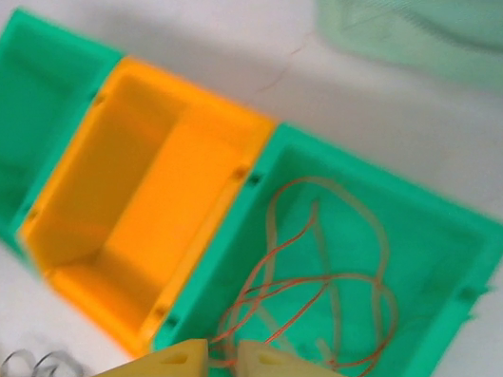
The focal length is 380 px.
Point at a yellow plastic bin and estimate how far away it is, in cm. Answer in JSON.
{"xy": [119, 228], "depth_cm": 31.3}
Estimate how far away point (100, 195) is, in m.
0.28
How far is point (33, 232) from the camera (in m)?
0.25
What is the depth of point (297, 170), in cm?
22.3
